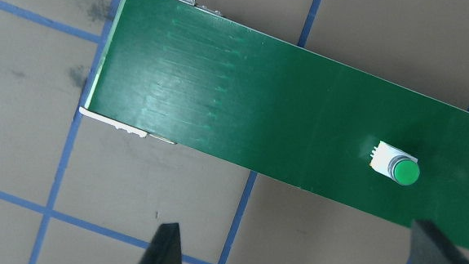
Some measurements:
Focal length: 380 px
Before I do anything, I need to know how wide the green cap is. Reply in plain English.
Maybe 25 mm.
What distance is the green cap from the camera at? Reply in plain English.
Around 374 mm.
